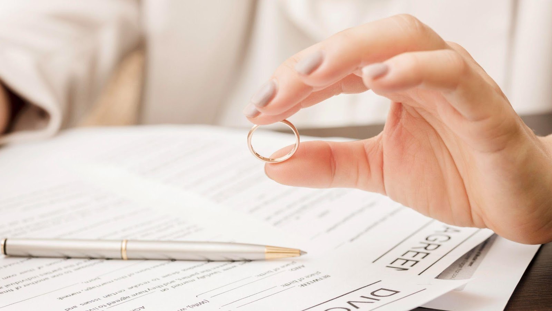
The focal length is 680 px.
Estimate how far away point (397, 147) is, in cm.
26.2
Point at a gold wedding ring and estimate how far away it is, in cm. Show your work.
Location: (276, 159)
Endpoints: (249, 149), (298, 140)
Size in pixels = √((298 − 249)² + (149 − 140)²) = 50 px
Actual size ≈ 2.0 cm
Distance from the camera = focal length × actual size / size in pixels = 680 × 2.0 / 50 = 27.2 cm
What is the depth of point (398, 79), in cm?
20.6
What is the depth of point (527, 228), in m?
0.238
